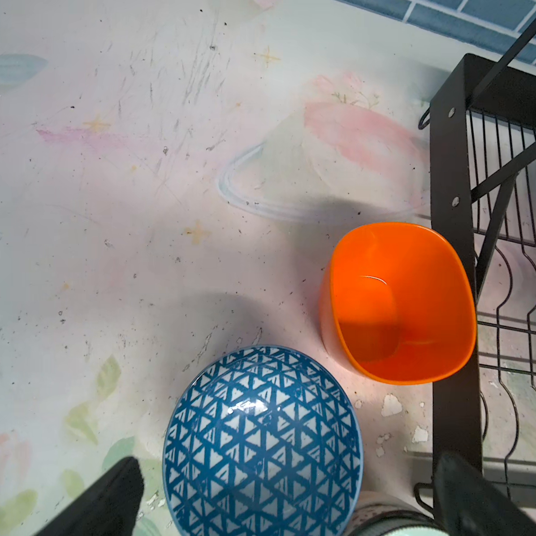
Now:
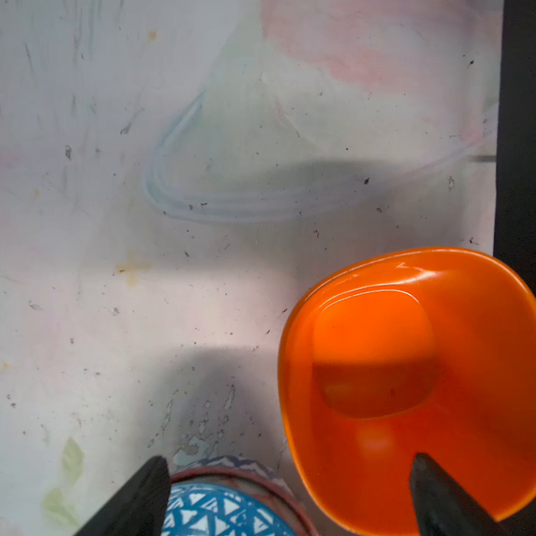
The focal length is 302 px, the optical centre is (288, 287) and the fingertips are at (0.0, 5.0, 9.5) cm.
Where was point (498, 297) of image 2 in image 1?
[437, 256]
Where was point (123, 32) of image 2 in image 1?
[219, 98]
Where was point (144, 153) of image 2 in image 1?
[221, 165]
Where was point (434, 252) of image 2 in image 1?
[399, 227]
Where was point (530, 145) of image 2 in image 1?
[447, 200]
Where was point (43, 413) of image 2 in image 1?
[90, 332]
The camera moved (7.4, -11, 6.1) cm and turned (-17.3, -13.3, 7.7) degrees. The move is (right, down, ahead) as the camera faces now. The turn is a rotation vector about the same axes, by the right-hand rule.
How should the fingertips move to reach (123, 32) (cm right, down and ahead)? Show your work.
Match in image 1: (219, 98)
Lens distortion: small
Corrected for the turn = (219, 98) rotated by (17.3, 13.3, -7.7) degrees = (244, -41)
Parallax in x = 244 - 123 = 121 px
Pixels from centre = 244 - 288 = -44 px
Depth = (focal length * move right - pixels from centre * move ahead) / parallax = (302 * 7.4 - (-44) * 6.1) / 121 = (2234.8 - (-268.4)) / 121 = 2503.2 / 121 = 20.7 cm
Right of the camera: about -11.3 cm
Down from the camera: about -16.5 cm
Offset = (right, down, depth) - fingertips = (-11.3, -16.5, 20.7) - (0.0, 5.0, 9.5) = (-11.3, -21.5, 11.2) cm
Between the fingers? no
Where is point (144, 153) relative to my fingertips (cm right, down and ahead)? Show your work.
Match in image 1: (221, 165)
Lens distortion: small
Corrected for the turn = (221, 165) rotated by (17.3, 13.3, -7.7) degrees = (262, 55)
Parallax in x = 262 - 144 = 118 px
Pixels from centre = 262 - 288 = -26 px
Depth = (focal length * move right - pixels from centre * move ahead) / parallax = (302 * 7.4 - (-26) * 6.1) / 118 = (2234.8 - (-158.6)) / 118 = 2393.4 / 118 = 20.3 cm
Right of the camera: about -9.6 cm
Down from the camera: about -8.5 cm
Offset = (right, down, depth) - fingertips = (-9.6, -8.5, 20.3) - (0.0, 5.0, 9.5) = (-9.6, -13.5, 10.8) cm
Between the fingers? no
